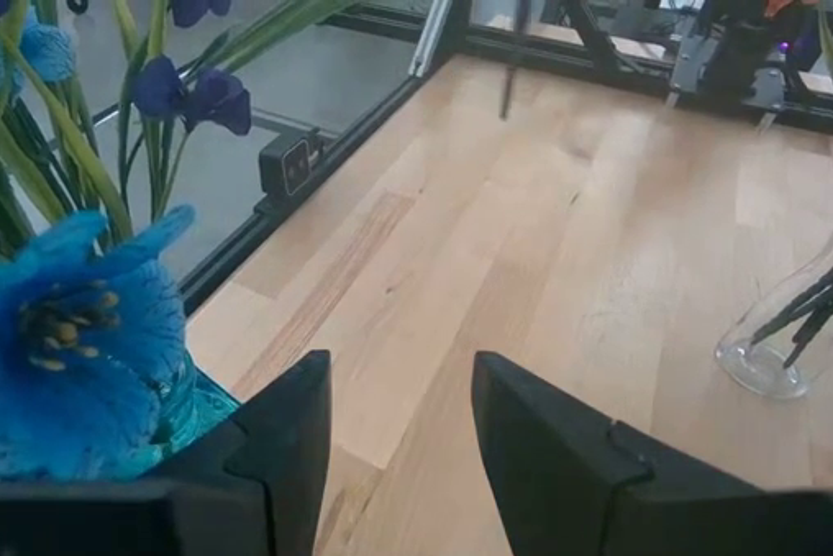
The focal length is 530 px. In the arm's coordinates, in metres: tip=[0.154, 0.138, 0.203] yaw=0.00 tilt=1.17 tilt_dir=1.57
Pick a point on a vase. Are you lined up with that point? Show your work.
Vase: pixel (804, 327)
Spot straight below the gripper: below the picture
Gap right in the picture ≈ 0.294 m
Gap up in the picture ≈ 0.173 m
Picture right, in the arm's axes = (cos(yaw), sin(yaw)) = (cos(0.00), sin(0.00)) = (1.000, 0.000)
Picture up, in the arm's axes = (-sin(yaw), cos(yaw)) = (0.000, 1.000)
Move = gap right × picture right + gap up × picture up = 0.294 × (1.000, 0.000) + 0.173 × (0.000, 1.000) = (0.294, 0.173) m
Target = tip + move = (0.154, 0.138) + (0.294, 0.173) = (0.448, 0.311) m
Distance to move = √(0.294² + 0.173²) = 0.341 m
Lined up (within 0.02 m)? 0.341 ≥ 0.02, so no
